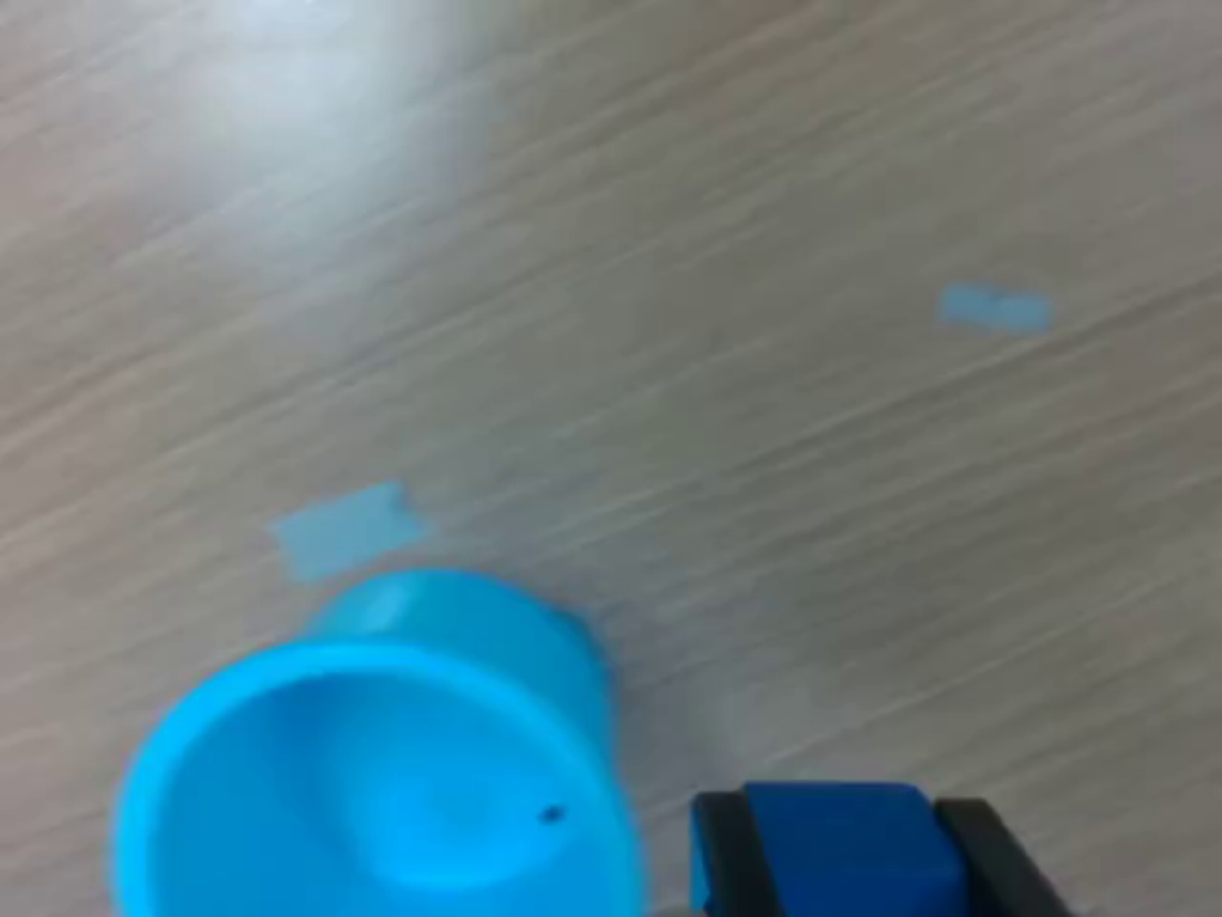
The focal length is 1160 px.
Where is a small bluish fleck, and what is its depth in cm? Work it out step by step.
Location: (333, 535)
Endpoints: (285, 555), (405, 507)
Size in pixels = √((405 − 285)² + (555 − 507)²) = 129 px
Real size ≈ 3.2 cm
Depth = focal length × real size / size in pixels = 1160 × 3.2 / 129 = 28.8 cm
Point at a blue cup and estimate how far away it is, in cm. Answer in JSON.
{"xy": [401, 763], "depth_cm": 28.6}
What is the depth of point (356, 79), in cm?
25.7
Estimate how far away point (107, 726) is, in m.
0.295
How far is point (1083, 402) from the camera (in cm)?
26.6
